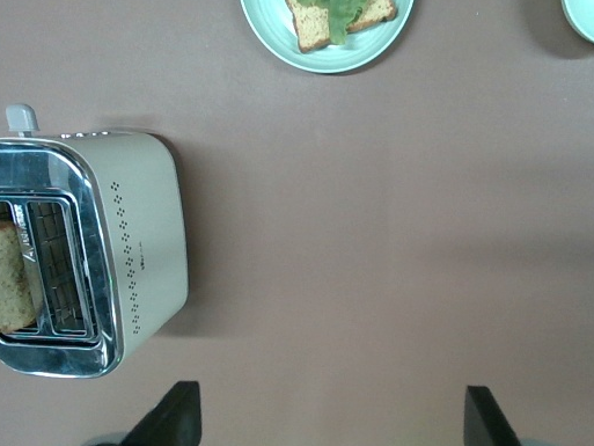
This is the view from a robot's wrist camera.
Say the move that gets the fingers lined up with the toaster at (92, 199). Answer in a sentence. To center the toaster on the tool axis, the gripper moves 243 millimeters left and 77 millimeters up.
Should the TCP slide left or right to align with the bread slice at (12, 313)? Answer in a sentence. Horizontally, the bread slice at (12, 313) is offset from the gripper to the left.
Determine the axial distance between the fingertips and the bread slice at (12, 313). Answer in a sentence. For the fingertips to be even with the bread slice at (12, 313), the arm must advance 281 millimeters.
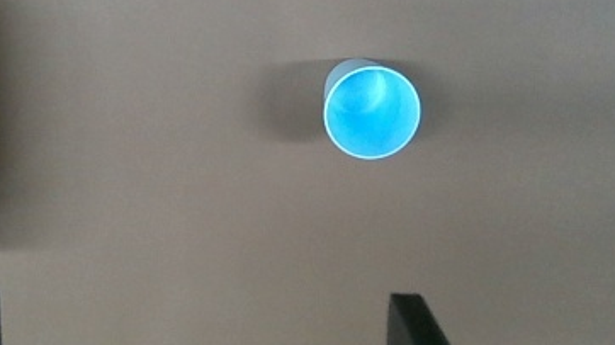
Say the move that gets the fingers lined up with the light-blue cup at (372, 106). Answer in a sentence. To center the light-blue cup at (372, 106) on the tool axis, the gripper moves 132 millimeters right and 2 millimeters up.
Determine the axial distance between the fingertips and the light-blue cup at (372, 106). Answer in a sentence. For the fingertips to be even with the light-blue cup at (372, 106), the arm must advance 428 millimeters.
